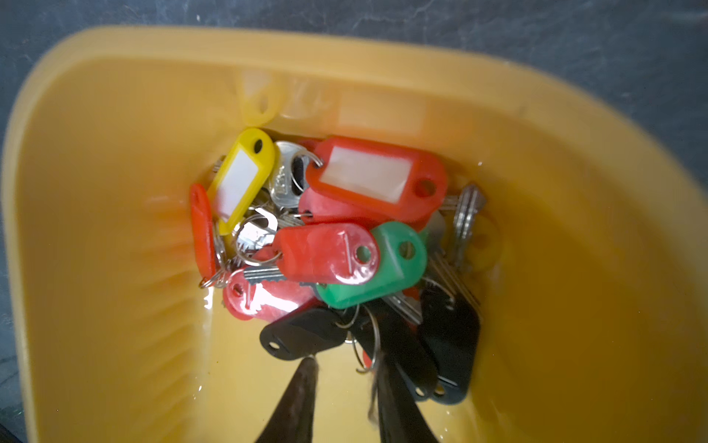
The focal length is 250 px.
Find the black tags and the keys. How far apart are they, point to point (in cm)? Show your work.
Black tags: at (306, 334), depth ≈ 10.4 cm
Keys: at (333, 249), depth ≈ 9.0 cm
Offset across the image ≈ 3.7 cm
Depth offset = 10.4 - 9.0 = 1.4 cm
Total distance = √(offset across the image² + depth offset²) = √(3.7² + 1.4²) = 4.0 cm
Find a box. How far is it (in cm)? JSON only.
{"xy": [114, 50], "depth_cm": 5.3}
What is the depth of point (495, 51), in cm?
8.8
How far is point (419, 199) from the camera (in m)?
0.08
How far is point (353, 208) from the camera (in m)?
0.09
